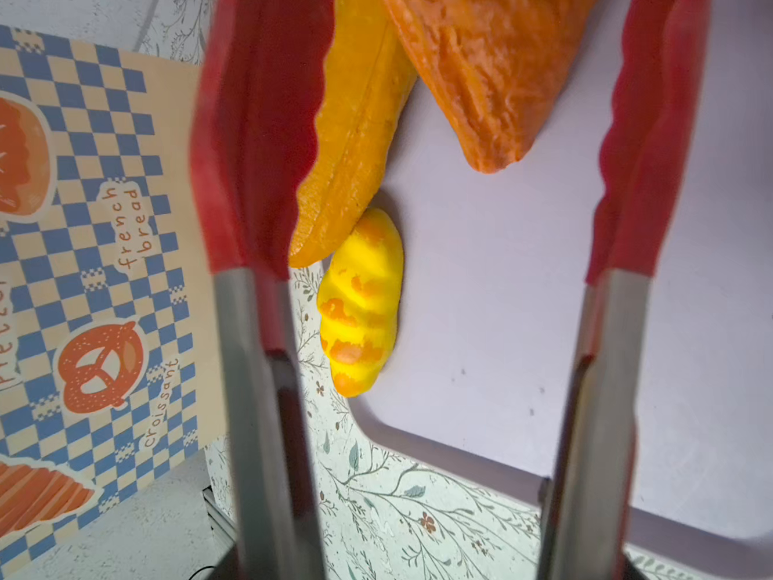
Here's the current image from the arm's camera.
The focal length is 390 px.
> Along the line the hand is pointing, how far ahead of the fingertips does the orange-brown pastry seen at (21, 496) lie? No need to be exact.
8 centimetres.
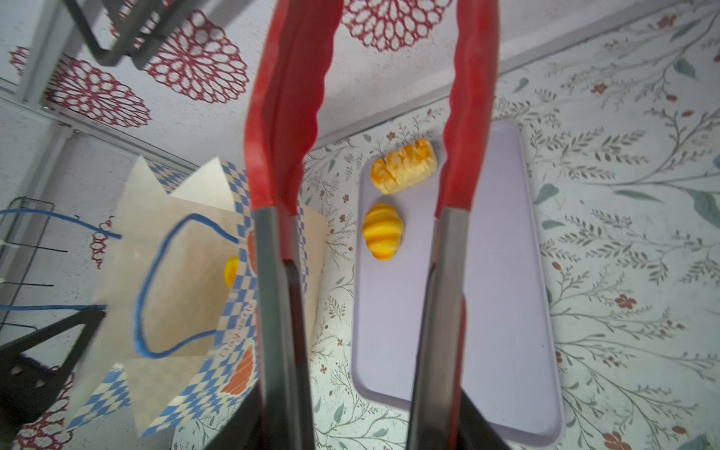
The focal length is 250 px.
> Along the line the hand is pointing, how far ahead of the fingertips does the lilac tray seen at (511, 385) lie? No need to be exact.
12 centimetres.
